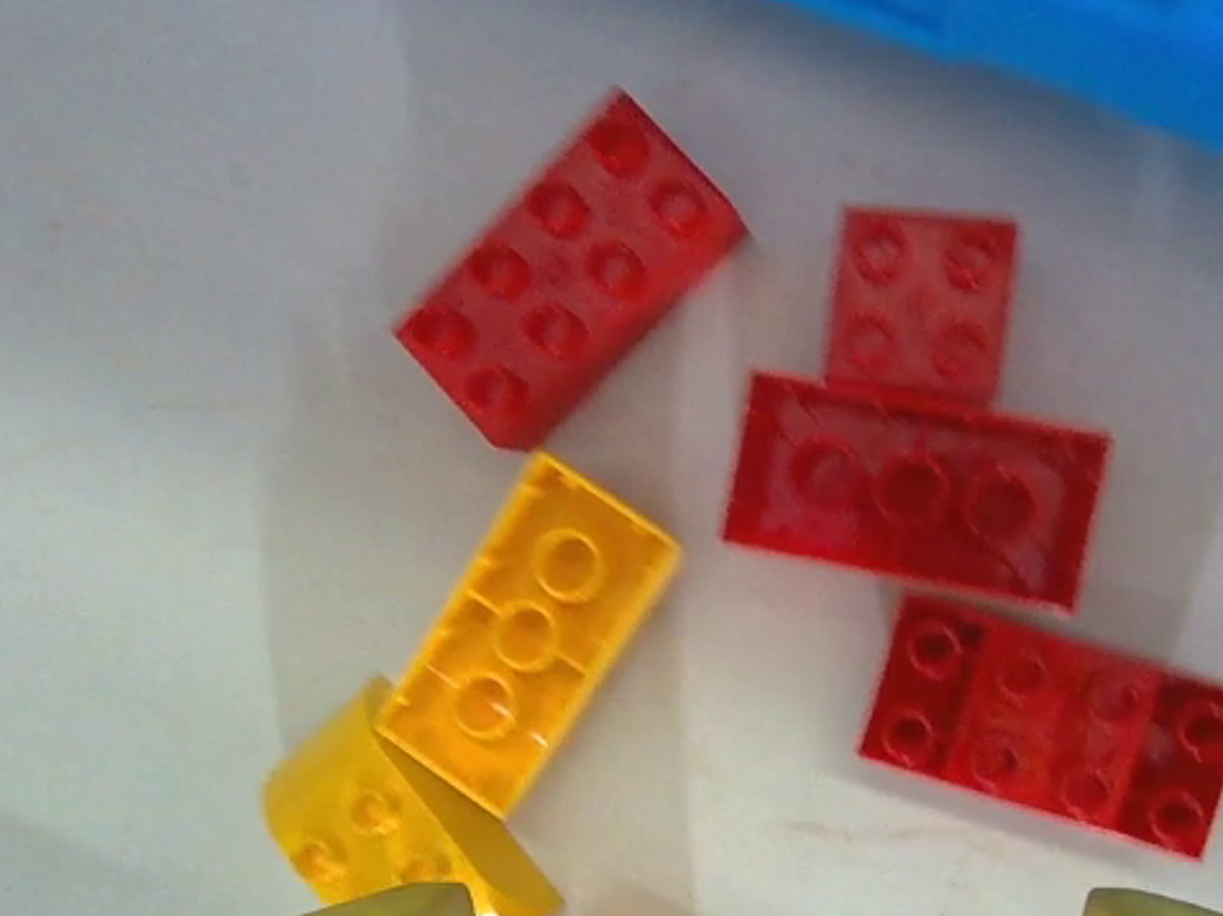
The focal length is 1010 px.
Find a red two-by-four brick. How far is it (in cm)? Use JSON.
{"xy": [620, 229], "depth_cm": 18.4}
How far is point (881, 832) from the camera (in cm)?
20.3
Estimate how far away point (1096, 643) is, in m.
0.194
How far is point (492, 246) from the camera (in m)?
0.184
